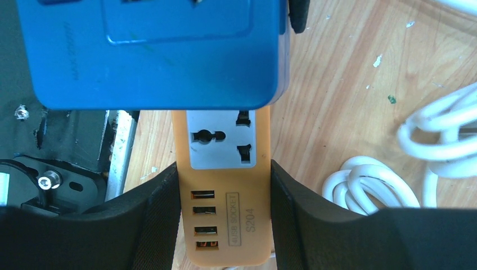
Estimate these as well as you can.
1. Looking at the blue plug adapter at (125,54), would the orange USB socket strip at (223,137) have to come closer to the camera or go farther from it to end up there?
closer
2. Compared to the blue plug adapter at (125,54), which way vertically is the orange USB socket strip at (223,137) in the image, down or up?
down
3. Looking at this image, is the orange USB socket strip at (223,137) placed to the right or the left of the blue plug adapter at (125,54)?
right
